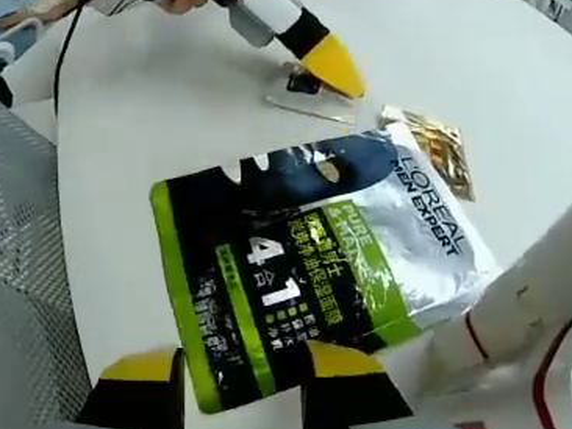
[request] Looking at this photo, is the spot at pixel <504, 222> farther from the camera than the pouch near <319, 265>?
[reply] yep
[request] distance camera the spot at pixel <247, 30>
I need it in centimeters. Round it. Reply in plain English.
[reply] Somewhere near 18cm.
[request] Farther one, the spot at pixel <366, 294> or the spot at pixel <236, 177>? Reply in plain English.
[reply] the spot at pixel <236, 177>
[request] Give me the range from the camera to the spot at pixel <427, 206>. I need it in centimeters. Round it. Reply in plain English.
[reply] The depth is 17cm.
[request] Compare the spot at pixel <174, 2> with the spot at pixel <393, 320>: which one is closer to the camera? Reply in plain English.
[reply] The spot at pixel <393, 320> is the nearer one.
[request] How far are the spot at pixel <174, 2> and the spot at pixel <366, 294> from each other, in centimeters? Round it. Reply in plain English.
[reply] I get 21cm.
[request] I want to know how far the pouch near <319, 265> is from the spot at pixel <427, 206>. I need it in centimeters. Round it. Reply in plain English.
[reply] roughly 7cm
